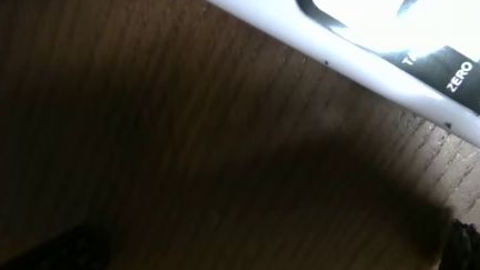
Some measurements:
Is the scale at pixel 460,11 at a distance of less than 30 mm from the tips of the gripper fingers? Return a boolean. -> False
